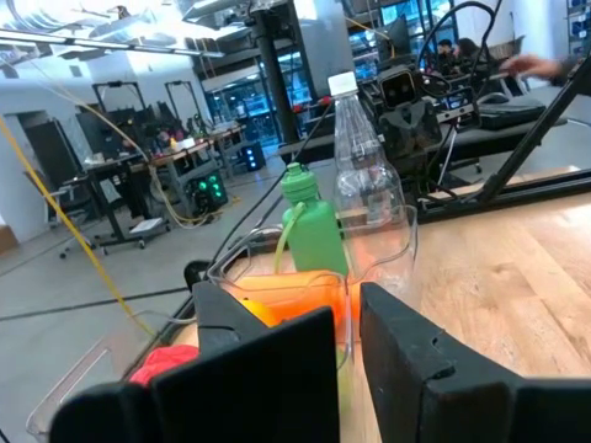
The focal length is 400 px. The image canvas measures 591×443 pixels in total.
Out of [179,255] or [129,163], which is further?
[129,163]

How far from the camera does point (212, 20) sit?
521.1 centimetres

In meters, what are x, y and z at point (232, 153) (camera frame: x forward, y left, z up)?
(5.253, 0.809, 0.884)

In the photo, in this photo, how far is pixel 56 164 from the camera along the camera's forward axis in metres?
4.601

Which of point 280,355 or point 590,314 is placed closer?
point 280,355

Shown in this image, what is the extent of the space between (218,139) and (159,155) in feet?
2.646

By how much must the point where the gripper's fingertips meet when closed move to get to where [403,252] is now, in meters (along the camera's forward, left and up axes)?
(0.361, -0.111, -0.017)

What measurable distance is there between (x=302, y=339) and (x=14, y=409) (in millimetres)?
2622

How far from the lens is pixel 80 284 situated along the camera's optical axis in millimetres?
3599

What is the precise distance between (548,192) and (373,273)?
0.416 metres

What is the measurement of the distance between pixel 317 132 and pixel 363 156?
2.636 ft

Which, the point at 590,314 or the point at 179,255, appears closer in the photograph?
the point at 590,314

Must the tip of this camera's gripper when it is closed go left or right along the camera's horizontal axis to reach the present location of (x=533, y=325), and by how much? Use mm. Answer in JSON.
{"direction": "right", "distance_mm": 229}

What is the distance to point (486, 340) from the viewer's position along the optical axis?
1.299 feet

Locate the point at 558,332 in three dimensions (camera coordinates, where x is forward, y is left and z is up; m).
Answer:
(0.375, -0.262, -0.111)

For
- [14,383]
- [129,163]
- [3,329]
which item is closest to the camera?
[14,383]

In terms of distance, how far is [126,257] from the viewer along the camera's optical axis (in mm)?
4017

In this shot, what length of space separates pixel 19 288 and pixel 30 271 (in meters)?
0.498

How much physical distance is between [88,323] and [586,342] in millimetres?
3043

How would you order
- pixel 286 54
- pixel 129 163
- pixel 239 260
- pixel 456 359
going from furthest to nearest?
1. pixel 129 163
2. pixel 286 54
3. pixel 239 260
4. pixel 456 359

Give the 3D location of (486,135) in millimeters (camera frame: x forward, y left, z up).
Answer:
(971, -483, 216)

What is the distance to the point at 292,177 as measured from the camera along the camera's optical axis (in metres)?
0.513

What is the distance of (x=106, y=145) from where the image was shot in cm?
440.8

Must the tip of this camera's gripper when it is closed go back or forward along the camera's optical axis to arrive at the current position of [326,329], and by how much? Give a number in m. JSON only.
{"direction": "back", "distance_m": 0.032}

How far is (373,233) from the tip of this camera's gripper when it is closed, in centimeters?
36.3

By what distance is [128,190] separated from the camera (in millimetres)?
4558

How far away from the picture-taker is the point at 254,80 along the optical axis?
16.957 feet
